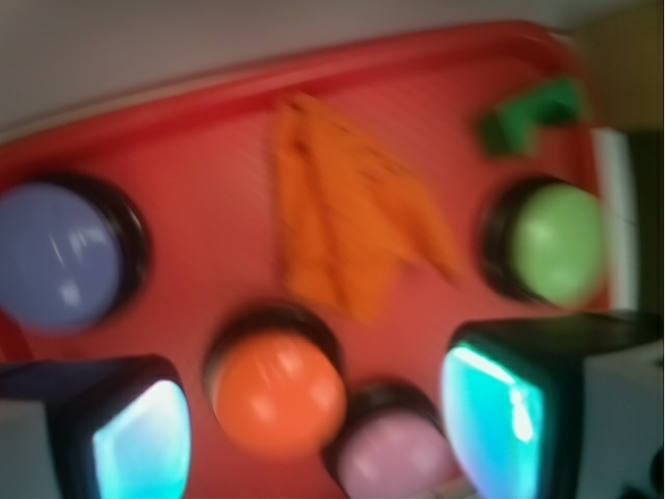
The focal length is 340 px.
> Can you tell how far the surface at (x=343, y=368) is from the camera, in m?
About 0.207 m.
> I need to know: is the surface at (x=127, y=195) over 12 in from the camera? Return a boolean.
false
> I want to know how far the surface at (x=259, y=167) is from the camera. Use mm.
185 mm.
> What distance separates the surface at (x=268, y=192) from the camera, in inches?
That's 7.4 in.
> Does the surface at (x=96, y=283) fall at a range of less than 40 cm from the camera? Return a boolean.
true
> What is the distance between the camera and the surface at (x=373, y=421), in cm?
Roughly 19.5 cm.
